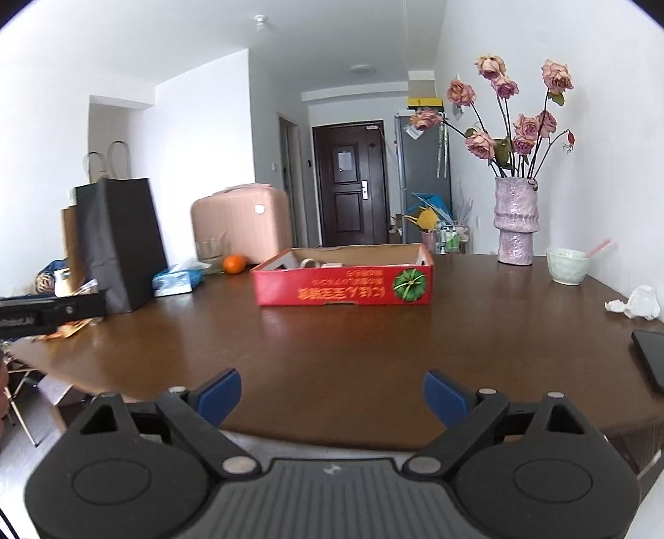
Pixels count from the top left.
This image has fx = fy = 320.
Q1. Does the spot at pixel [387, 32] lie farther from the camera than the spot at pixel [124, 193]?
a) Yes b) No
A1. a)

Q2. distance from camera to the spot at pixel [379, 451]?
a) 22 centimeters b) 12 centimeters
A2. a)

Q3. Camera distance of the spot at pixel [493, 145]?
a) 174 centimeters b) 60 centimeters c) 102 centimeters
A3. b)

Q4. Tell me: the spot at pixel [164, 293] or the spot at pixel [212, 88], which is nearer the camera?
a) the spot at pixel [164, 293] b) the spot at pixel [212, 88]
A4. a)

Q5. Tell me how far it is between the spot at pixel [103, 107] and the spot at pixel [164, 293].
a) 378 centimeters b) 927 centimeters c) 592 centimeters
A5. a)

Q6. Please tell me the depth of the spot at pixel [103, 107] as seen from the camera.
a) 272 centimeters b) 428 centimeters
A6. a)

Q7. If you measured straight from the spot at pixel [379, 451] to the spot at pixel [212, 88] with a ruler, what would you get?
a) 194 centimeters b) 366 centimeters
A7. b)

